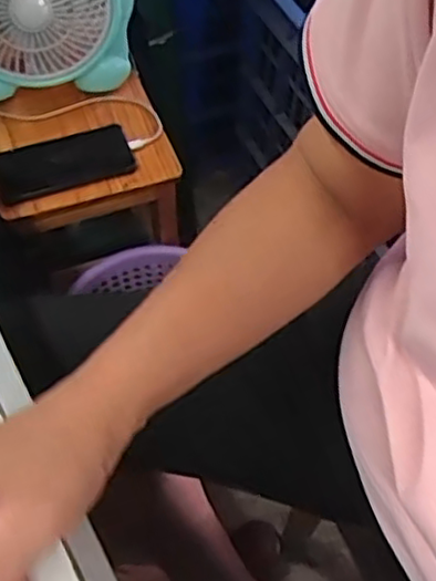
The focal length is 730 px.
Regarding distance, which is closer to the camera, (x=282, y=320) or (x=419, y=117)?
(x=419, y=117)

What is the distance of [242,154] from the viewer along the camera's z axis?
1461 millimetres

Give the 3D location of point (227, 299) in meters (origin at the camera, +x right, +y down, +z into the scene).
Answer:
(0.005, 0.005, 0.375)

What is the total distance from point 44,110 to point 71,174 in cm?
15.1

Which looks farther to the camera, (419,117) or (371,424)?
(371,424)

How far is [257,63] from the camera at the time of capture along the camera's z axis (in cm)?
113.6

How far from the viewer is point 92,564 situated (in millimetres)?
364

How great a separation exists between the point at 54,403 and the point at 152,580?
1.803 ft

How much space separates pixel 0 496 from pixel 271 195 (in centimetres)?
21.3

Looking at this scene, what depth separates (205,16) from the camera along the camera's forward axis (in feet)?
3.633

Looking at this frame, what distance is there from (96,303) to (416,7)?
0.400m

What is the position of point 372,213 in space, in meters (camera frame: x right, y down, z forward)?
(0.088, -0.044, 0.409)

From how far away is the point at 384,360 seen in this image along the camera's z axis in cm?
38.1

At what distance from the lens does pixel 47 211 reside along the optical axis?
0.861m

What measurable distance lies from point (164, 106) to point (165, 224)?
0.301 metres

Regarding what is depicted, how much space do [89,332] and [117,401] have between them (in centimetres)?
28.7

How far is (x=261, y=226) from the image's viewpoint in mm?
395

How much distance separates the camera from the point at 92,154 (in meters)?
1.071

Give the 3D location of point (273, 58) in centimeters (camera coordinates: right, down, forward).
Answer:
(8.5, -35.1, 109.7)

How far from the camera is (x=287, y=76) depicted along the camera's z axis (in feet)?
3.526
